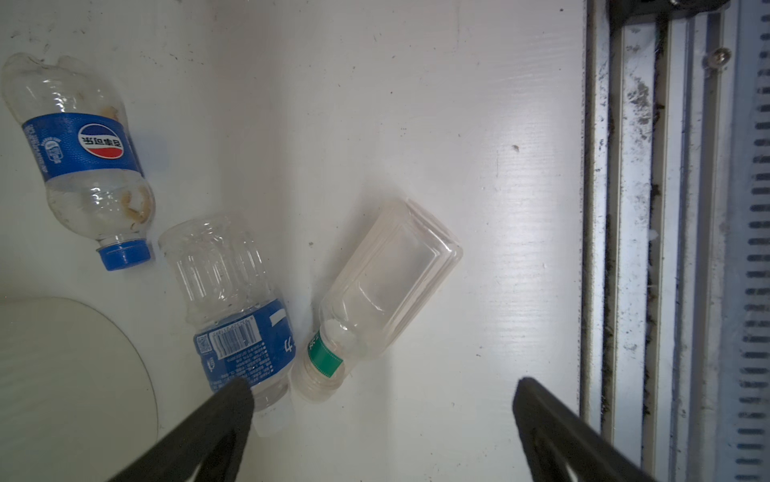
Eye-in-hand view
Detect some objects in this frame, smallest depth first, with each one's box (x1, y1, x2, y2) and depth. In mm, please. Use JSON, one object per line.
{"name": "clear rectangular plastic bottle", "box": [159, 213, 296, 437], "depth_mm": 189}
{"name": "clear bottle blue label", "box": [194, 300, 296, 392], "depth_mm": 190}
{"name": "metal rail", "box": [581, 0, 766, 482], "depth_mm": 200}
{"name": "Pepsi plastic bottle", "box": [0, 53, 154, 271], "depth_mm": 202}

